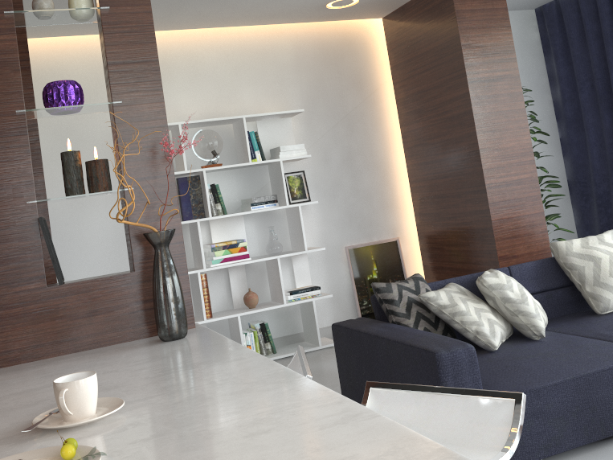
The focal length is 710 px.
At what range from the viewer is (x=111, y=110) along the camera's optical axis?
2.38 m

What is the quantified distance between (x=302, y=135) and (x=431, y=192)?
1127mm

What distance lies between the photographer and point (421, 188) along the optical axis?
580cm

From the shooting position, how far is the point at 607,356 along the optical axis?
3.05m

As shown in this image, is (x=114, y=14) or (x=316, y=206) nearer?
(x=114, y=14)

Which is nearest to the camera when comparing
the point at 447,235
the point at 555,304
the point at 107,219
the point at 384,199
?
the point at 555,304

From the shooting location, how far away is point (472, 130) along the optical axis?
501cm

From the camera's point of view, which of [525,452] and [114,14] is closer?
[114,14]

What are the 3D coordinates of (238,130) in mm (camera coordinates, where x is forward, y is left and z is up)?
(5413, 526, 763)

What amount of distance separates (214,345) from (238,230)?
3478mm

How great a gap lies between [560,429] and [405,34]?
11.9 feet

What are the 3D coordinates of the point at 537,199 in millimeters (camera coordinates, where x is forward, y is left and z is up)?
(5154, -1654, 226)

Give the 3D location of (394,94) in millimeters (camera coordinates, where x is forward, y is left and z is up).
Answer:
(5931, -748, 1141)

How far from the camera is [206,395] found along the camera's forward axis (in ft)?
5.00

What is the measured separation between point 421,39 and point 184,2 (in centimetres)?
190

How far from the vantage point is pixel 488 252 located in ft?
16.8

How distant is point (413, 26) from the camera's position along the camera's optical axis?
18.0 ft

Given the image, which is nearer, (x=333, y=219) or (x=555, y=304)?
(x=555, y=304)

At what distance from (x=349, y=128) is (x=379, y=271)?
1210 mm

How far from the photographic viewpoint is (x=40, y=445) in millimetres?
1340

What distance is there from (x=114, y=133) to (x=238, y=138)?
3095 mm

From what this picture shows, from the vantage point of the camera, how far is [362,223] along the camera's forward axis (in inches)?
234

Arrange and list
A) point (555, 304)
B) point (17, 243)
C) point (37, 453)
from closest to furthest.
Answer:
point (37, 453) → point (17, 243) → point (555, 304)
